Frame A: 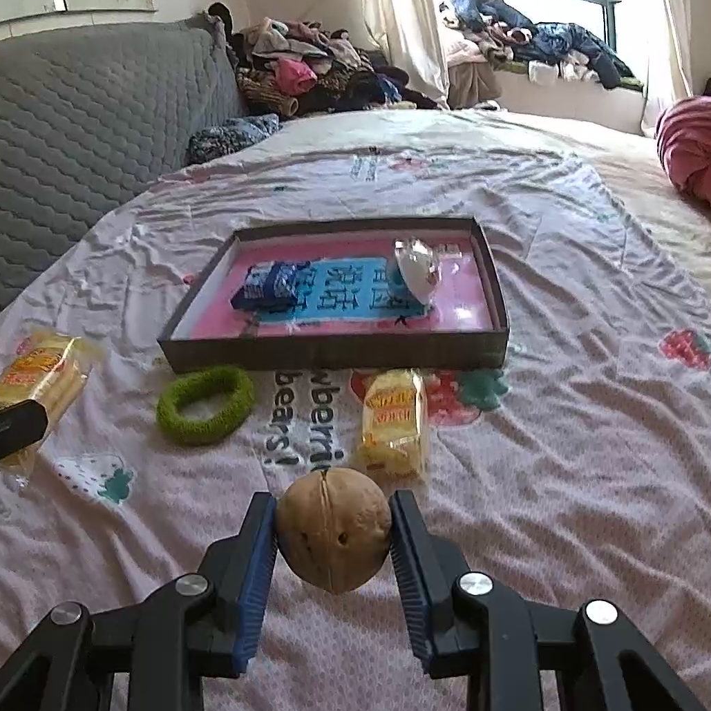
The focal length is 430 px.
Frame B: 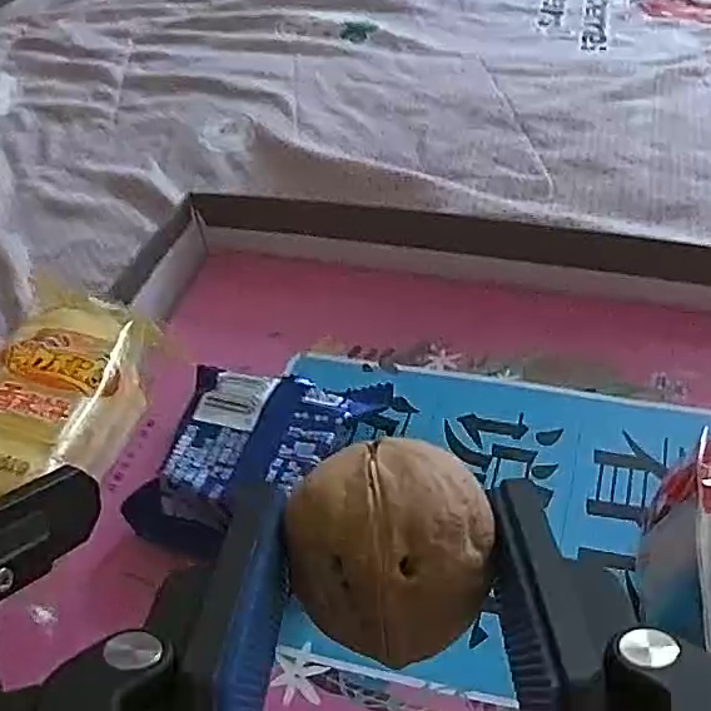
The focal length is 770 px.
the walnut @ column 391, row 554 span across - 3.0 centimeters
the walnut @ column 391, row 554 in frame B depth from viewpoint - 10.3 centimeters
